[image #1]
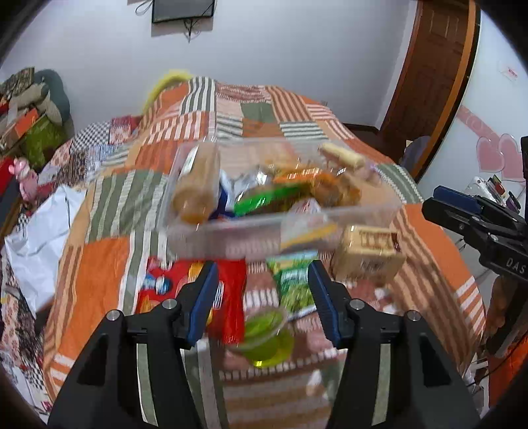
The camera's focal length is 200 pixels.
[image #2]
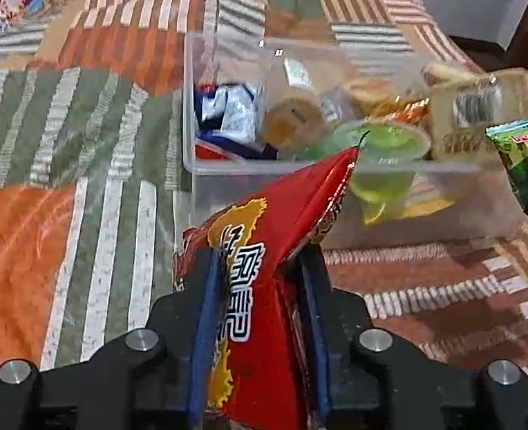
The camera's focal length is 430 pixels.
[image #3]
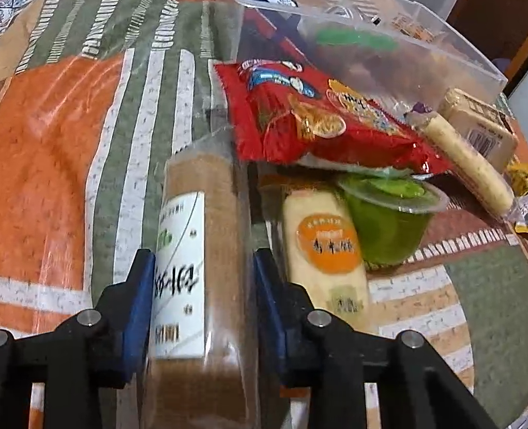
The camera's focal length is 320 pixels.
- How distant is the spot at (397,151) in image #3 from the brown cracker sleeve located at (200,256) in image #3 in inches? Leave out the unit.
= 4.1
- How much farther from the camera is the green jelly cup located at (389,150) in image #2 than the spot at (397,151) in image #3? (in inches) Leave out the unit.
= 3.7
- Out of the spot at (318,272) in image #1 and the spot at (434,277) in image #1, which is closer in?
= spot at (318,272) in image #1
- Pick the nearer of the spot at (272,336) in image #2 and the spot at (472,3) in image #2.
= spot at (272,336) in image #2
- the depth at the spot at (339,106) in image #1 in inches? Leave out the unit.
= 67.2
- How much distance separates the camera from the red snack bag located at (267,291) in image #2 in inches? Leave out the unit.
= 3.9
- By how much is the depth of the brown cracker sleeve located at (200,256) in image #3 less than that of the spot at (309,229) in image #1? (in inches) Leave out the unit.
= 4.0
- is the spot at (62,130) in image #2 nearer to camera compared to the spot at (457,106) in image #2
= nope
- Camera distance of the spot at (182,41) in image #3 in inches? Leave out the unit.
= 8.6
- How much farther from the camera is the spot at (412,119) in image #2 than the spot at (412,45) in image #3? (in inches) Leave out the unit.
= 3.5
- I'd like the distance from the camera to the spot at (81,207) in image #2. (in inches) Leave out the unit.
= 10.0
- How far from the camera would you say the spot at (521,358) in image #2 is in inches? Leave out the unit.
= 8.4
